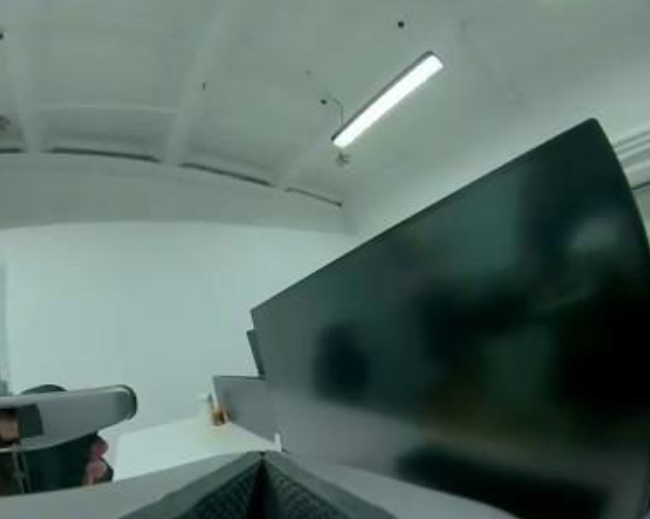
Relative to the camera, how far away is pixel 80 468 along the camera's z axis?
93 millimetres

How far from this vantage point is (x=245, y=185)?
3.21 m

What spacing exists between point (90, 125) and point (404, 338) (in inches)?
133.61

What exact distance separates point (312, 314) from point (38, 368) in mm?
2206

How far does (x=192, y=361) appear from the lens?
1.88m

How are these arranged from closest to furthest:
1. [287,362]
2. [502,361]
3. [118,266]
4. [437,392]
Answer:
[502,361], [437,392], [287,362], [118,266]

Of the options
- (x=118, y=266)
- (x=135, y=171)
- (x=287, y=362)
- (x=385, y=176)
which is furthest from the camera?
(x=385, y=176)

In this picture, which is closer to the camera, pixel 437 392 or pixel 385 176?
pixel 437 392

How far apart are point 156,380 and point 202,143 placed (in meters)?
2.69

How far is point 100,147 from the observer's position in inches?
87.68

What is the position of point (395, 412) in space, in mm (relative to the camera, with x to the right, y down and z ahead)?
(88, 168, 264)

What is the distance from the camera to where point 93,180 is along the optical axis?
200.3 centimetres

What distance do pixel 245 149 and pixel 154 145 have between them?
1097mm

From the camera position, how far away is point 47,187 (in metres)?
1.65

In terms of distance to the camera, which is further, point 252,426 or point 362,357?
point 252,426

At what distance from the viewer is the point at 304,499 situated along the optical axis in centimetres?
6.1

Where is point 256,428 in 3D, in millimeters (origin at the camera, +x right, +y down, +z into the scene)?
(-261, 684, 882)

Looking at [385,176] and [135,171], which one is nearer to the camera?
[135,171]

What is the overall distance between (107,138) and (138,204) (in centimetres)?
98.7

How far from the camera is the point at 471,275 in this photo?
0.21 m

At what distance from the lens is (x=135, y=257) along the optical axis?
1.95 meters

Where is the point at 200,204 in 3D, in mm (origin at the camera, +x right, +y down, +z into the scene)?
(-1330, -660, 2701)

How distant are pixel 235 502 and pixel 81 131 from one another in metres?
3.52
